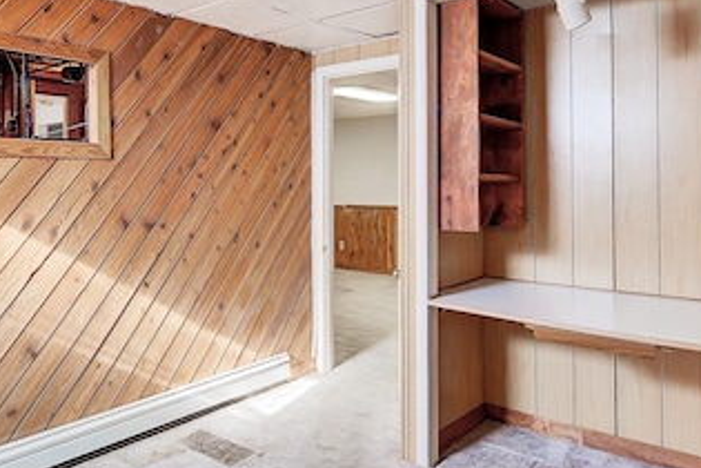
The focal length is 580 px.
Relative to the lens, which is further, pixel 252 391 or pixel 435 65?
pixel 252 391

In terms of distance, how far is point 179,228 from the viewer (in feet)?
11.3

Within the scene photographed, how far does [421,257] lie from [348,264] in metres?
6.89

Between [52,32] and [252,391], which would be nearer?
[52,32]

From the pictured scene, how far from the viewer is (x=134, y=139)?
3175 mm

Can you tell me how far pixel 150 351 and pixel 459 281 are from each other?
182 cm

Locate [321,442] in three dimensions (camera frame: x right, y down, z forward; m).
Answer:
(-0.17, 1.15, 3.17)

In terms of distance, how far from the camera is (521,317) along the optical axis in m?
2.47

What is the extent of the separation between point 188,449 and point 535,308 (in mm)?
1971

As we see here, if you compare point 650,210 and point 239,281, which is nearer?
point 650,210

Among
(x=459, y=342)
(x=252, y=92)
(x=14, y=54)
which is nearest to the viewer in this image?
(x=14, y=54)

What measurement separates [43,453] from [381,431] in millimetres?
1773

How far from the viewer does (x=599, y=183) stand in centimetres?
310

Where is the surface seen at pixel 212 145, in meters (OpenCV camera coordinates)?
(-0.87, -0.55, 3.60)

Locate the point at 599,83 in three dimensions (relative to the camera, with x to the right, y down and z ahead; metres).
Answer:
(1.31, -0.79, 3.07)

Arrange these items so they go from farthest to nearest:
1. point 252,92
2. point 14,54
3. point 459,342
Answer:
point 252,92 → point 459,342 → point 14,54

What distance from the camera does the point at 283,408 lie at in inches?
144

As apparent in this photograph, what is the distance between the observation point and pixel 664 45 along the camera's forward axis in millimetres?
2865

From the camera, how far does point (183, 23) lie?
3382 mm

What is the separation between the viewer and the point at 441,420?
10.1 ft

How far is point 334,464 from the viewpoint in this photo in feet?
9.55

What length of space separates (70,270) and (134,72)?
1.13 m

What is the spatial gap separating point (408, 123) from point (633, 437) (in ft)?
6.52
